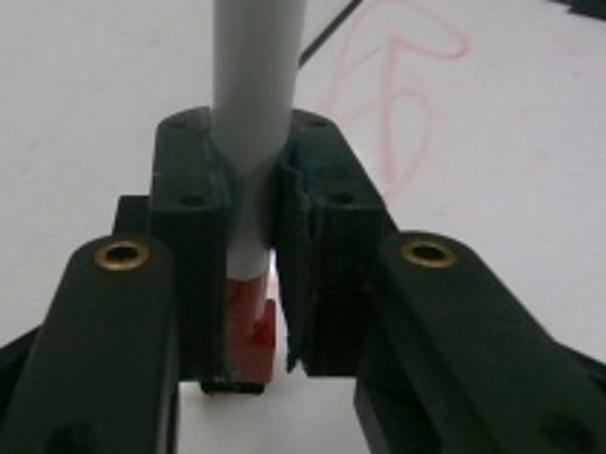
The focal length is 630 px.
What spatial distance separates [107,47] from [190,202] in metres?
0.16

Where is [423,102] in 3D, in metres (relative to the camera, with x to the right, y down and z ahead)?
(0.036, -0.038, 0.196)

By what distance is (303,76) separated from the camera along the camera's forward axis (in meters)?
0.20

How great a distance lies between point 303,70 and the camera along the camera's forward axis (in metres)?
0.20

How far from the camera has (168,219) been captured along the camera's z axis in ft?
0.26

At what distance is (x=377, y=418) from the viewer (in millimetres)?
85

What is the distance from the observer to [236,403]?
137mm

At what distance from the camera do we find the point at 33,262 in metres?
0.16

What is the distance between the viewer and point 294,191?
8.9 centimetres

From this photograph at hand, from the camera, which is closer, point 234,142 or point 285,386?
point 234,142

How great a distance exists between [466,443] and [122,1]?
0.22m

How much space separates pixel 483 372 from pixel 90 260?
4.4cm

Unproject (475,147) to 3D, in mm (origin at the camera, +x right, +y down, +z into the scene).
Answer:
(48, -23, 185)

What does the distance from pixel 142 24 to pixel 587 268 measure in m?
0.17

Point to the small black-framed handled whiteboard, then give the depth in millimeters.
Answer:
[604, 130], 191 millimeters

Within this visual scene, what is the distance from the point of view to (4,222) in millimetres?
166

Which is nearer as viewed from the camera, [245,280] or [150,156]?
[245,280]

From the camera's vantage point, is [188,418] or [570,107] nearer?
[188,418]

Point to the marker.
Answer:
(262, 33)
